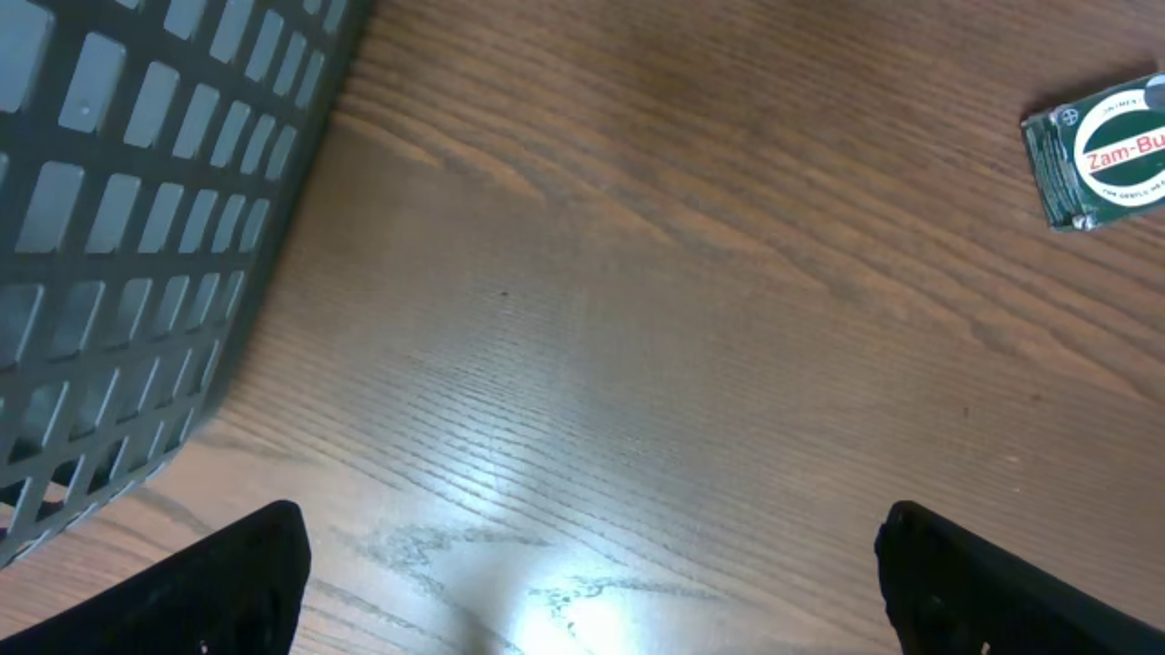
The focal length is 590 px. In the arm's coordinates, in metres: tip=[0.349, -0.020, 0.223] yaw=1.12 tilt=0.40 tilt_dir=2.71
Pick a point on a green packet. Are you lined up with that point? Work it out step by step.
Green packet: at (1094, 139)
Going straight down, the gripper lands at: (590, 365)
Error right in the picture ≈ 0.244 m
Error up in the picture ≈ 0.117 m
Picture right, in the arm's axes = (cos(yaw), sin(yaw)) = (cos(1.12), sin(1.12)) = (0.436, 0.900)
Picture up, in the arm's axes = (-sin(yaw), cos(yaw)) = (-0.900, 0.436)
Move = error right · picture right + error up · picture up = 0.244 · (0.436, 0.900) + 0.117 · (-0.900, 0.436) = (0.001, 0.271) m
New position = tip + move = (0.349, -0.020) + (0.001, 0.271) = (0.350, 0.251) m
Length of the move = √(0.001² + 0.271²) = 0.271 m
Lined up (within 0.02 m)? 0.271 ≥ 0.02, so no
